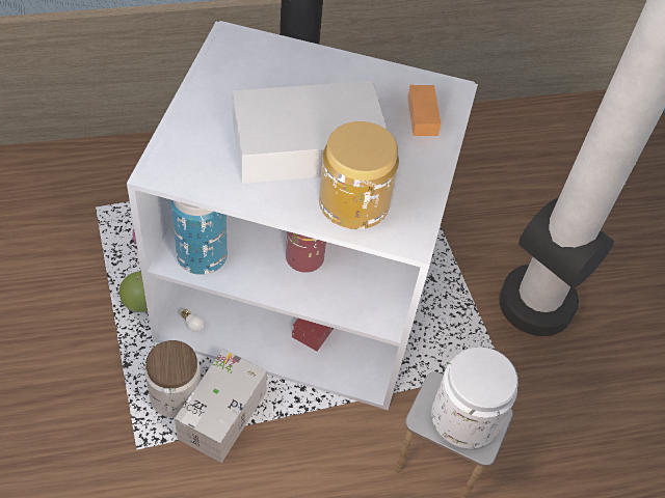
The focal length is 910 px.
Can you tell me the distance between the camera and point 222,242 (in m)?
1.180

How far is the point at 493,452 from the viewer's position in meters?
1.140

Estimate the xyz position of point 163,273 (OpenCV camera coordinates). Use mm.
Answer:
(-227, 33, 1211)

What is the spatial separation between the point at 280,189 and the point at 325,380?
376mm

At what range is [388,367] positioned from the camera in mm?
1360

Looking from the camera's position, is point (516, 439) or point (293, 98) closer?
point (293, 98)

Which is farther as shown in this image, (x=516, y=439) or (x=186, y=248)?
(x=516, y=439)

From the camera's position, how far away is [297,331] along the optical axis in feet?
4.441

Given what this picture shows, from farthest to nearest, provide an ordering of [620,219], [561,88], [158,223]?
[561,88] → [620,219] → [158,223]

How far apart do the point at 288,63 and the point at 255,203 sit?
0.803 ft

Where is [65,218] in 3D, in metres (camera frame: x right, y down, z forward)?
(-0.443, -0.051, 1.488)

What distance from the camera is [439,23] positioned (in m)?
1.715

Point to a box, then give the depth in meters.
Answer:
(221, 405), 1.237 meters

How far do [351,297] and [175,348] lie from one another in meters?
0.256

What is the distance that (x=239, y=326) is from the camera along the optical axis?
1.382 m

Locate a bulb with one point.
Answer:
(192,321)

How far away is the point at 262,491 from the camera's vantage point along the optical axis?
1.241 metres

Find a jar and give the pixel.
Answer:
(475, 397)

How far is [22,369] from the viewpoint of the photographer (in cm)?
131.9

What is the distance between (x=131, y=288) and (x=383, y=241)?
1.571 ft
